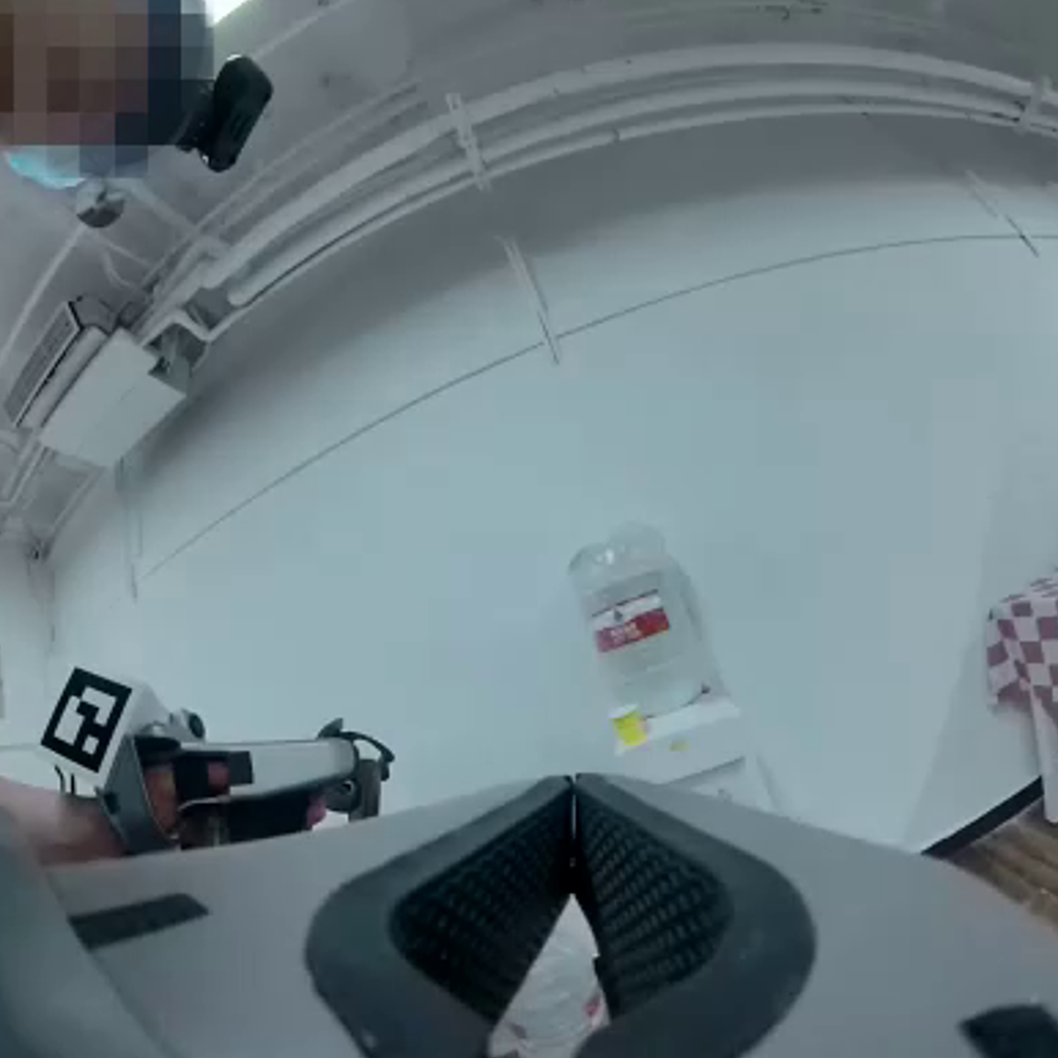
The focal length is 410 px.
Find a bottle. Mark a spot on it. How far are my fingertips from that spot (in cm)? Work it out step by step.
Where the fingertips would meet: pixel (556, 766), depth ≈ 10.7 cm
Bottle: pixel (626, 579), depth ≈ 97.8 cm
Forward = object depth - fingertip depth = 97.8 - 10.7 = 87.1 cm
Right of the fingertips ≈ 11.1 cm
Down from the fingertips ≈ -3.3 cm
Total distance = sqrt(forward^2 + right^2 + down^2) = sqrt(87.1^2 + 11.1^2 + (-3.3)^2) = 87.9 cm
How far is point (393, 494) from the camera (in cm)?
142.9
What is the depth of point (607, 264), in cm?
141.3
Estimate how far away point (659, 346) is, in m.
1.326
